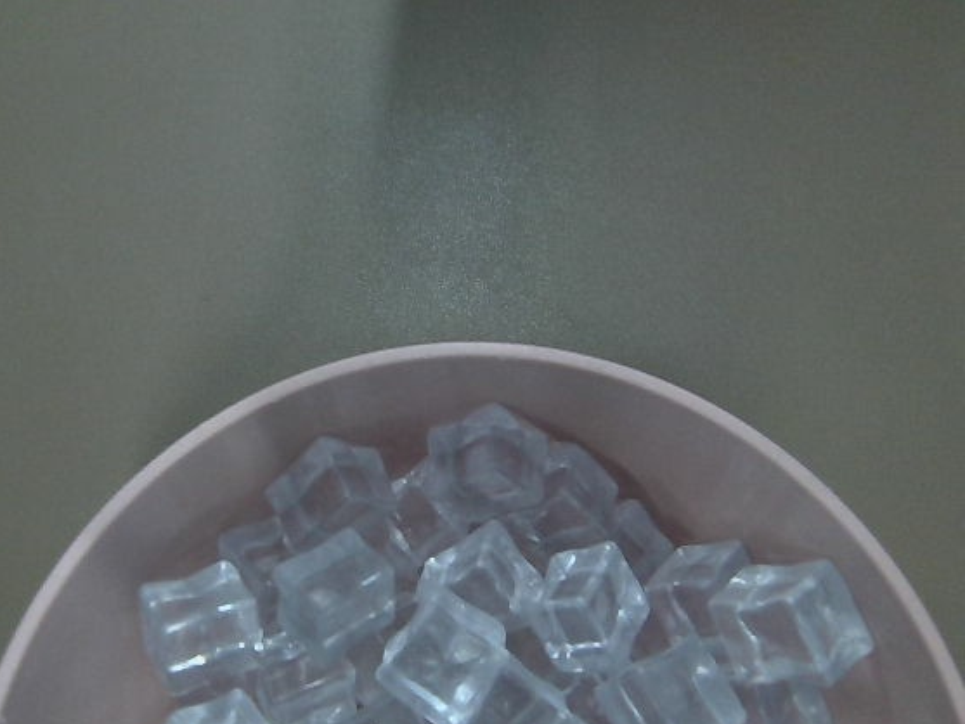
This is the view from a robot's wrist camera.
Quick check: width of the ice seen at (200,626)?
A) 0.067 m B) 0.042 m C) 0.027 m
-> C)
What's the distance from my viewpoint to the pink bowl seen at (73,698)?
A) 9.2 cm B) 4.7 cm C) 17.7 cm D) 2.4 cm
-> C)
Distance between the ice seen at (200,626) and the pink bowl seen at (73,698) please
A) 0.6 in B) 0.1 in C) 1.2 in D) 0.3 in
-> C)
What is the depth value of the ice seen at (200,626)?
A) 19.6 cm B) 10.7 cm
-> A)
